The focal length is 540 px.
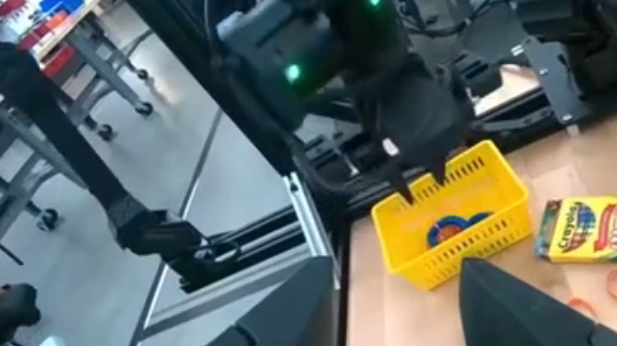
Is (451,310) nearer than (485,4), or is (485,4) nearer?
(451,310)

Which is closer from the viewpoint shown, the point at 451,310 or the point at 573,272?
the point at 573,272

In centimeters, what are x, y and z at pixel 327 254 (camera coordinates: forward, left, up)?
(64.0, -2.4, -9.8)

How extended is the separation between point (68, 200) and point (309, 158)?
458.6 cm

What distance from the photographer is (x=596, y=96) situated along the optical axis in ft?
1.85

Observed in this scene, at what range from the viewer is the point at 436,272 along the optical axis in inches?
20.78

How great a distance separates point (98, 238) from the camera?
3666mm

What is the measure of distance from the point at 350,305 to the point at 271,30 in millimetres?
363

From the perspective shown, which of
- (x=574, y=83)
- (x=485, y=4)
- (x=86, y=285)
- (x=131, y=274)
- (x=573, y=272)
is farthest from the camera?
(x=86, y=285)

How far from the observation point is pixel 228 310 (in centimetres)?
219.9

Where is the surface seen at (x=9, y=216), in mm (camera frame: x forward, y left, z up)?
(3811, 2025, -302)

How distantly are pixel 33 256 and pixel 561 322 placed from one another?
14.988ft

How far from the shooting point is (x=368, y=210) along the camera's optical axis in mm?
697

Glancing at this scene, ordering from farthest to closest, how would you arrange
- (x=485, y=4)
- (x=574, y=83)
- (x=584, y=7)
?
(x=485, y=4), (x=574, y=83), (x=584, y=7)

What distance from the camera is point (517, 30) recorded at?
2.14 meters

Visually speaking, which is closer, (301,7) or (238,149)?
(301,7)

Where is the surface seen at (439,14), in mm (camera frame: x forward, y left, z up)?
(2616, -651, 783)

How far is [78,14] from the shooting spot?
470.2 cm

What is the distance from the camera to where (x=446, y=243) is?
50.3 centimetres

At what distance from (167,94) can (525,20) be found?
4.85 metres

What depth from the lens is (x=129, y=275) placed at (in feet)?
9.77

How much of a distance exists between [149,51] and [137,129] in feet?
3.20

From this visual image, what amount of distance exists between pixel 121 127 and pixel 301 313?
18.097ft
